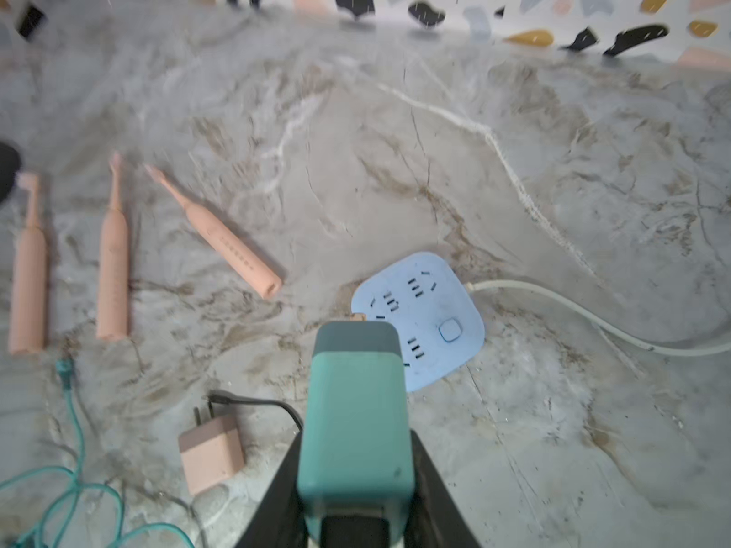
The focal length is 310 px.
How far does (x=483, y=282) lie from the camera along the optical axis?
0.298 meters

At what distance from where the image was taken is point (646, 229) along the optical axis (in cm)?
30.2

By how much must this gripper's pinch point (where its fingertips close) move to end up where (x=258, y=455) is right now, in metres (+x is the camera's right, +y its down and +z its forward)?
(-0.092, 0.098, 0.172)

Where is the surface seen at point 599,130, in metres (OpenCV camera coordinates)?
(0.252, -0.144, 0.338)

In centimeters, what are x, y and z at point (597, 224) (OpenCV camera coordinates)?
(22.6, -4.5, 30.7)

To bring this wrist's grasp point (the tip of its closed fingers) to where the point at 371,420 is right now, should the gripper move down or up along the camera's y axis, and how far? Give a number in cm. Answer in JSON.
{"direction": "up", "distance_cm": 1.9}

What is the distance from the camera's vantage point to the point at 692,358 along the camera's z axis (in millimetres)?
267

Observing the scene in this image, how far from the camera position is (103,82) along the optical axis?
41.7cm

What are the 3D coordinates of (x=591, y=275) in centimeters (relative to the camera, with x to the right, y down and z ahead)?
(21.1, 0.1, 29.3)

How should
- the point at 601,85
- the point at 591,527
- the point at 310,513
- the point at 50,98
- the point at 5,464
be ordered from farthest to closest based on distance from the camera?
the point at 50,98 > the point at 601,85 > the point at 5,464 > the point at 591,527 > the point at 310,513

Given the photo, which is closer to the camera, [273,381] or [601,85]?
[273,381]

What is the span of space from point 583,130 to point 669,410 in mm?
262

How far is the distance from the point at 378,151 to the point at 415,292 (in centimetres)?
16.9

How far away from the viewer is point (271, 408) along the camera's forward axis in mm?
278

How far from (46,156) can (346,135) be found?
1.290ft

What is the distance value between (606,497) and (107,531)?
41.0cm

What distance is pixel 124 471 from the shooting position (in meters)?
0.271

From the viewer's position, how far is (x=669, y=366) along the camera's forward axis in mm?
266

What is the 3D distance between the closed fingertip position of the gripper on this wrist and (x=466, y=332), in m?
0.183

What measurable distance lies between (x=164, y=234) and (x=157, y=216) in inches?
0.96

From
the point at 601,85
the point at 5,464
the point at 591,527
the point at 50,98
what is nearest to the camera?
the point at 591,527

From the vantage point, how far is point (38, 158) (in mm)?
386

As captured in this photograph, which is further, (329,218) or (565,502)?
(329,218)

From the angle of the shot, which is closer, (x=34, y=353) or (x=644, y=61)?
(x=34, y=353)

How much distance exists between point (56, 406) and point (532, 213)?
0.504 metres

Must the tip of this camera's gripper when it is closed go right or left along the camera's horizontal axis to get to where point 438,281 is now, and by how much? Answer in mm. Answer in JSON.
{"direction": "right", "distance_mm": 66}

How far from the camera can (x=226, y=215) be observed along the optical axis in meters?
0.340
